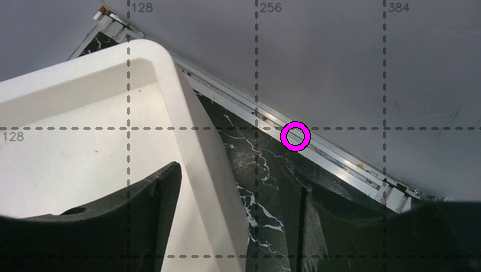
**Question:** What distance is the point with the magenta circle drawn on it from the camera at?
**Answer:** Its depth is about 44.7 cm.

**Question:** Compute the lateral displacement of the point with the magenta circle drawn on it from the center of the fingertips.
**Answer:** Something like 11.0 cm right.

